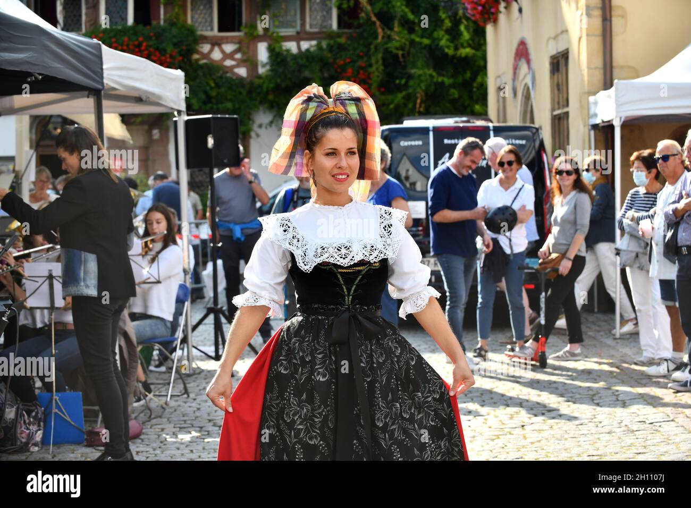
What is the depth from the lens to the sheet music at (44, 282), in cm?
630.5
